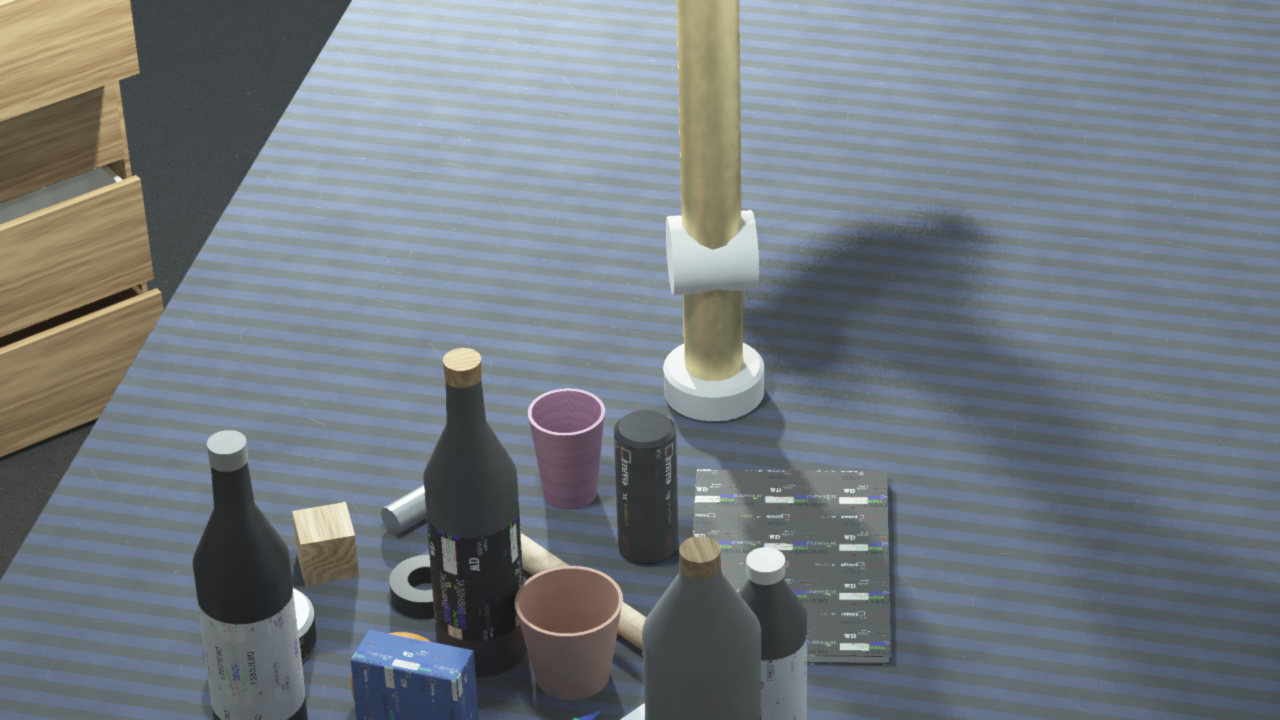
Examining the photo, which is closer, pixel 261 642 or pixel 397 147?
pixel 261 642

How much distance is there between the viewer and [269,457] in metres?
3.026

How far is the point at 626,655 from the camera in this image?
2795mm

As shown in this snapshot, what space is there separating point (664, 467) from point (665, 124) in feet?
2.366

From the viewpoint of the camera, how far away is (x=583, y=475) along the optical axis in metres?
2.930

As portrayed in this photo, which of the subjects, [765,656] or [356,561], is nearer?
[765,656]

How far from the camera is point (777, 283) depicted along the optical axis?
3229 millimetres

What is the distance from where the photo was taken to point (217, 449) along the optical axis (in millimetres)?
2544

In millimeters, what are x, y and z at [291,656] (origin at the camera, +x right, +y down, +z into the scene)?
(-278, 236, 2656)

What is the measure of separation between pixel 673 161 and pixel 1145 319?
1.753ft

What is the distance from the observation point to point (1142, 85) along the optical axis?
3.505m

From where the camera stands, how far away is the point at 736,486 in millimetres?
2959

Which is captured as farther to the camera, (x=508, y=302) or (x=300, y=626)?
(x=508, y=302)

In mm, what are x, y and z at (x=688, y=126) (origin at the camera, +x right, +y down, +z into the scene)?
(42, -203, 2893)

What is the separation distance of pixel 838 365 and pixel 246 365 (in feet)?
1.829

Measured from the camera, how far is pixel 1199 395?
3.066 meters

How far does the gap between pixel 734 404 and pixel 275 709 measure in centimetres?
58.2
